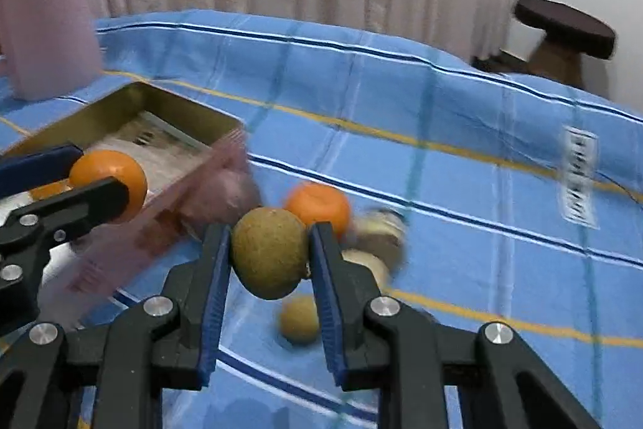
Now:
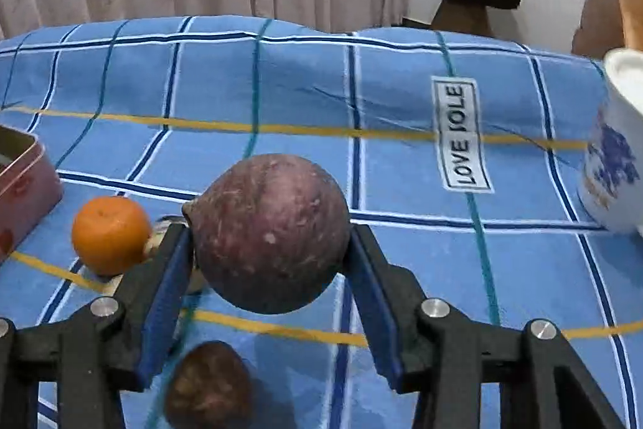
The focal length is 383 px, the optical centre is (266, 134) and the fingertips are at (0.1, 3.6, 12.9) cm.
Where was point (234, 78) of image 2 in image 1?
[407, 97]
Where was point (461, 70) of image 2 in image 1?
[585, 124]
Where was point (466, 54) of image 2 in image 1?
[591, 111]
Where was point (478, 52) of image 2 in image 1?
[600, 111]
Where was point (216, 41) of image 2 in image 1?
[392, 60]
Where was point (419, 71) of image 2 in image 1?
[554, 118]
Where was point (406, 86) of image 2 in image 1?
[543, 130]
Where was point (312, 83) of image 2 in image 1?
[473, 113]
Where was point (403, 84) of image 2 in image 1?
[541, 127]
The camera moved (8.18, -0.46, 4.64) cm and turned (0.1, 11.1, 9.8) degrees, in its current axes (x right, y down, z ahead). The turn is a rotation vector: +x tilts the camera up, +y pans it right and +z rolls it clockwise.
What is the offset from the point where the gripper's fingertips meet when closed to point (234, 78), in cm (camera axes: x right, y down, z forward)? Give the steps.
In image 1: (407, 97)
Lens distortion: too large to triangulate
Estimated depth ≈ 30.8 cm
Right of the camera = (x − centre x) × depth ÷ focal length = (234 − 266) × 30.8 ÷ 383 = -2.6 cm
Down from the camera = (y − centre y) × depth ÷ focal length = (78 − 134) × 30.8 ÷ 383 = -4.5 cm
From the fingertips = (right, down, depth) − fingertips = (-2.6, -4.5, 30.8) − (0.1, 3.6, 12.9) = (-2.7, -8.1, 17.9) cm
Between the fingers? no
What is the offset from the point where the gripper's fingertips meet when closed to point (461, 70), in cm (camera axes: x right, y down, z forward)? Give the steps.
In image 1: (585, 124)
Lens distortion: too large to triangulate
Estimated depth ≈ 26.2 cm
Right of the camera ≈ 14.9 cm
Down from the camera ≈ -4.9 cm
From the fingertips = (right, down, depth) − fingertips = (14.9, -4.9, 26.2) − (0.1, 3.6, 12.9) = (14.8, -8.5, 13.3) cm
Between the fingers? no
